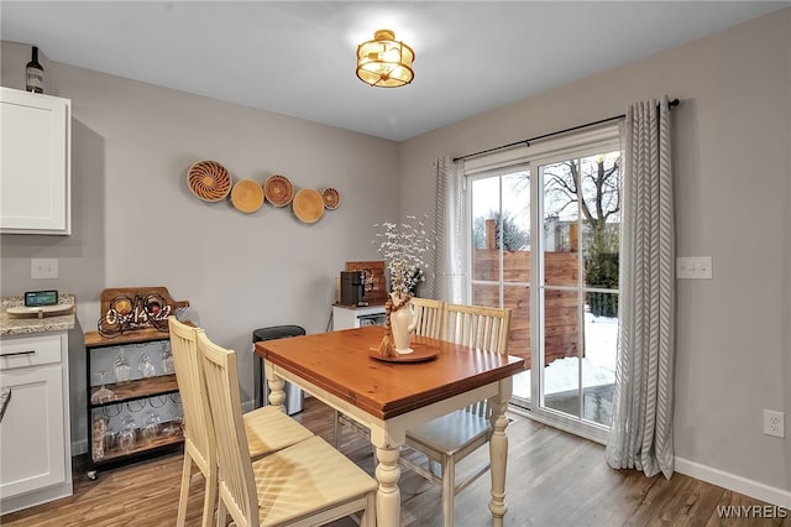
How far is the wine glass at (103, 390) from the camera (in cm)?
237.7
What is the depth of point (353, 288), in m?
3.561
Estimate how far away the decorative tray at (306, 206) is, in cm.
357.7
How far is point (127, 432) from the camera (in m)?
2.582
